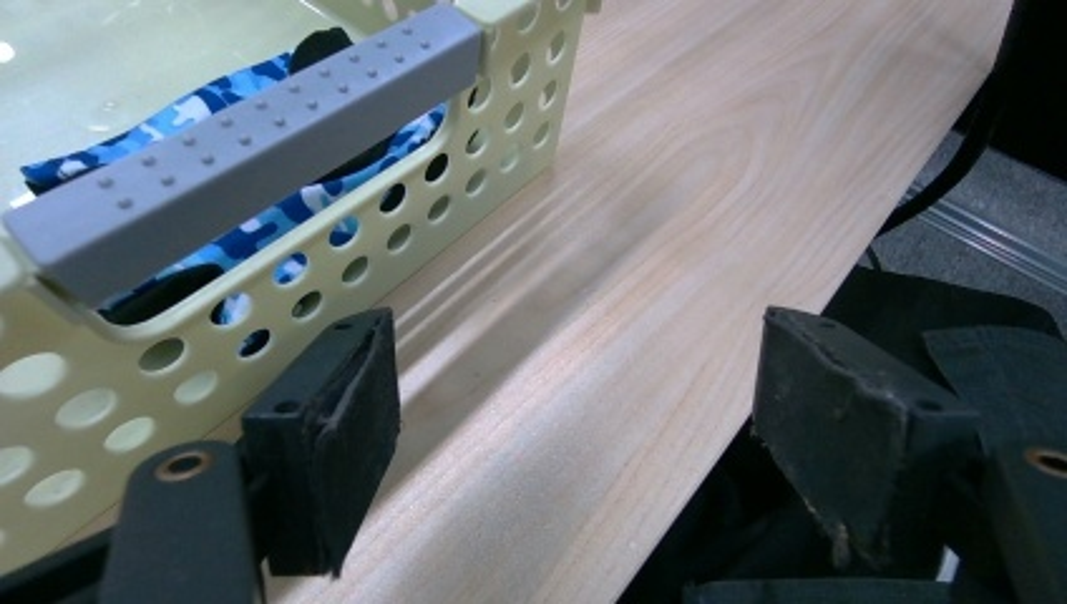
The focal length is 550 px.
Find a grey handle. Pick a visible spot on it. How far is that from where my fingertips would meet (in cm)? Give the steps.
Where the fingertips would meet: at (580, 338), depth ≈ 11.4 cm
Grey handle: at (111, 225), depth ≈ 6.9 cm
Forward = object depth − fingertip depth = 6.9 − 11.4 = -4.5 cm
Right of the fingertips ≈ -6.4 cm
Down from the fingertips ≈ -1.7 cm
Distance = √(forward² + right² + down²) = √((-4.5)² + (-6.4)² + (-1.7)²) = 8.0 cm
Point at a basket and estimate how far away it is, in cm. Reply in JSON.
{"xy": [117, 391], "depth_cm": 9.9}
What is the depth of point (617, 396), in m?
0.152
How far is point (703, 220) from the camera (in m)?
0.192
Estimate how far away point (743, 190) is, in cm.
20.2
